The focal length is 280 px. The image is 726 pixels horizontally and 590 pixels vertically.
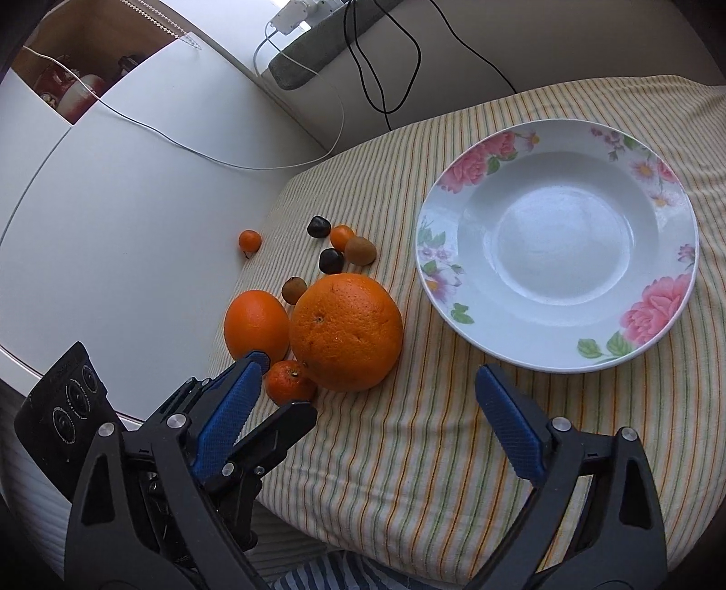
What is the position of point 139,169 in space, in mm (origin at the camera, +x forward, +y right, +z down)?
(279, -328, -170)

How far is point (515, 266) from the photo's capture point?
152 millimetres

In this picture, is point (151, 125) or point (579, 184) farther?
point (151, 125)

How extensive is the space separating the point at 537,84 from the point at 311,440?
21.75 inches

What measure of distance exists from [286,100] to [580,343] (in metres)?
0.60

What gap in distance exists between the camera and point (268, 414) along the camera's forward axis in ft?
0.73

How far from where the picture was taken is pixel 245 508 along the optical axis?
0.08 meters

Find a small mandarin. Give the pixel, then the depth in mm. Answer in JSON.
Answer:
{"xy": [289, 382], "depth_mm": 188}

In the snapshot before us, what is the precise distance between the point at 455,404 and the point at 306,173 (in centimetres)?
41.5

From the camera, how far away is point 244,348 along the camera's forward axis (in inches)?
8.56

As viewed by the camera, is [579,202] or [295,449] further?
[295,449]

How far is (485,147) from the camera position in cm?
17.8

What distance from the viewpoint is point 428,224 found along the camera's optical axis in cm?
17.6

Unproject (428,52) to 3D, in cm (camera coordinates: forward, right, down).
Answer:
(30.6, 9.6, -35.7)

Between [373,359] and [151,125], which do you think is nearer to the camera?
[373,359]

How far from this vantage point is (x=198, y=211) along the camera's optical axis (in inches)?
14.35

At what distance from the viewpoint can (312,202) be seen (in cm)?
36.7

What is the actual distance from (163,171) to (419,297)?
40.4 centimetres
